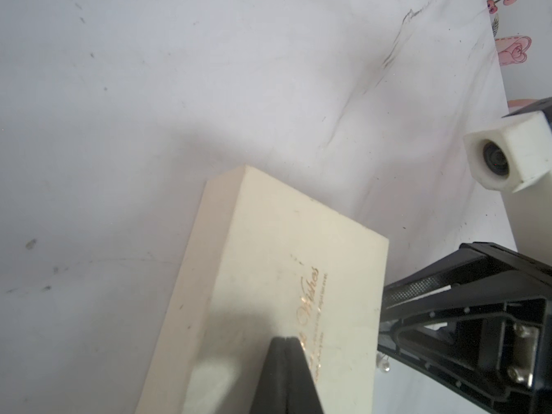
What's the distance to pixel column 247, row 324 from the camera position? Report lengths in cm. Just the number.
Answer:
8.9
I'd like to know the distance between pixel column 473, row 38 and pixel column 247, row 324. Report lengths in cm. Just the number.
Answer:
46.8
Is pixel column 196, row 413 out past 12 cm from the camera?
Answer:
no
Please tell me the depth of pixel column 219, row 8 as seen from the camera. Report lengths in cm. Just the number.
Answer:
13.4
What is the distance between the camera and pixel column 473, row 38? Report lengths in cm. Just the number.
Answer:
36.5
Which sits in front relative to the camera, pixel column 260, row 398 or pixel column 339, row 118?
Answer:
pixel column 260, row 398
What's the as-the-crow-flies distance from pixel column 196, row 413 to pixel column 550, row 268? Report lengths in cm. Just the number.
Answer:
16.9
